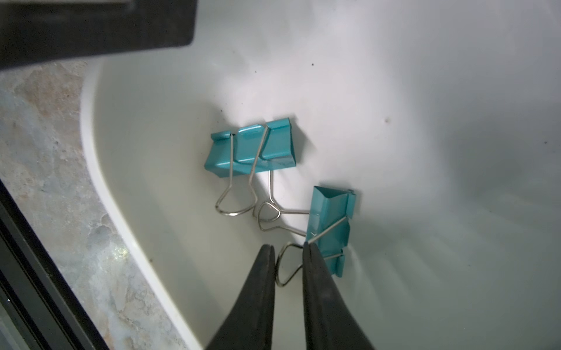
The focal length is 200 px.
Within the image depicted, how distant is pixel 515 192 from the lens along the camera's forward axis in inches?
4.25

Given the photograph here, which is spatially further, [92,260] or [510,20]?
[92,260]

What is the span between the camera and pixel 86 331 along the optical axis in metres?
0.168

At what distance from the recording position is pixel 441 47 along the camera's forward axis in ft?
0.369

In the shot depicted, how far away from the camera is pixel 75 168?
0.164m

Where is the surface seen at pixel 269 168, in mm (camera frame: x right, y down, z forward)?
(-10, -2, 122)

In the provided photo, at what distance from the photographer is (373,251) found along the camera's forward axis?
120 mm

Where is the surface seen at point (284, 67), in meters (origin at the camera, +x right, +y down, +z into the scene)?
(-0.001, -0.060, 0.121)

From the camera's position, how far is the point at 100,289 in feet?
0.536

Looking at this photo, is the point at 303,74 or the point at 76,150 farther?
the point at 76,150

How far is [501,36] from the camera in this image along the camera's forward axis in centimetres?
10.8

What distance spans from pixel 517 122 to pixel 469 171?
0.113 feet

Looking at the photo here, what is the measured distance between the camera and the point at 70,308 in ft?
0.553

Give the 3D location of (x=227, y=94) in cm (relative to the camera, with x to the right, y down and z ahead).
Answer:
(-3.6, -4.5, 12.1)

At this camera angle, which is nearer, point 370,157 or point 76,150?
point 370,157

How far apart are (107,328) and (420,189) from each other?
0.259m

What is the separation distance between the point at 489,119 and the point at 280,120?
0.388ft

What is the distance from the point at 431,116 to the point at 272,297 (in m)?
0.123

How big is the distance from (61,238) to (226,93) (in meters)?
0.187

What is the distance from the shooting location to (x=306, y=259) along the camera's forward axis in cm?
7.9
